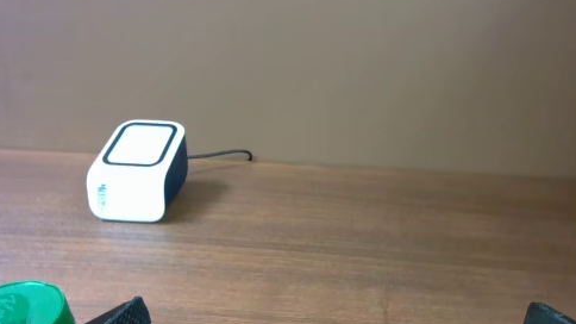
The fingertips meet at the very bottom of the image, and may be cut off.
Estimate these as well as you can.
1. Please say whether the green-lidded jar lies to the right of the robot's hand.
no
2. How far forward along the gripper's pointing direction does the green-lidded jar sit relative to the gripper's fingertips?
Approximately 89 mm.
